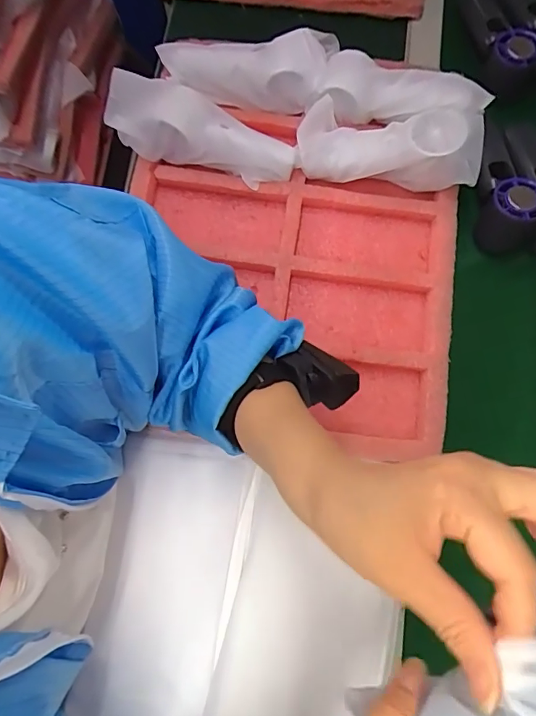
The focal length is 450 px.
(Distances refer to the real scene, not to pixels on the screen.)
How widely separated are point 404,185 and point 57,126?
0.539m

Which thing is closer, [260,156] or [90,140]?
[260,156]

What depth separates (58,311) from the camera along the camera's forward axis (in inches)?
10.15

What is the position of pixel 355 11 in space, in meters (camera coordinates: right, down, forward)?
(0.109, -0.431, 0.564)

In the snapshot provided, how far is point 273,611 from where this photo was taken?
1.217ft

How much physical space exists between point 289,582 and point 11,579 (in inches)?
8.07

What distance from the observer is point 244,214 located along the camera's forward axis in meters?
0.487

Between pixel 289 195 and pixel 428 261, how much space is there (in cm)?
16.1

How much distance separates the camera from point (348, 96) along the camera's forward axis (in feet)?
1.540

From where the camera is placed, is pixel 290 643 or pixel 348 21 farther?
pixel 348 21

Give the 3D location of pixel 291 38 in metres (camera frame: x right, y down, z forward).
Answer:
(0.025, -0.332, 0.470)

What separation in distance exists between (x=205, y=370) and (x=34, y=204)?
143 millimetres

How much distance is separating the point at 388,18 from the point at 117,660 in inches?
29.90

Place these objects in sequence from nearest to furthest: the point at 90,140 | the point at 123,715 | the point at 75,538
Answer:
the point at 75,538, the point at 123,715, the point at 90,140

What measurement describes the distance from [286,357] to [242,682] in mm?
260

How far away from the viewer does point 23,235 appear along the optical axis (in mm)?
234

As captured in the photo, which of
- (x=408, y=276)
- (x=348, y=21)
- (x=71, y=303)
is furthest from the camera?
(x=348, y=21)

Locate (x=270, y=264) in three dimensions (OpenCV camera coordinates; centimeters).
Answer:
(0.3, -9.3, 45.1)

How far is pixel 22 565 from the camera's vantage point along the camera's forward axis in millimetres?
261

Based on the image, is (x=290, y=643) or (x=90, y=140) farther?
(x=90, y=140)

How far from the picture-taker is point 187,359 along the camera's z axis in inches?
13.01

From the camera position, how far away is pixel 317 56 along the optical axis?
0.472 metres

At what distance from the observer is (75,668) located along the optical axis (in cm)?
32.5
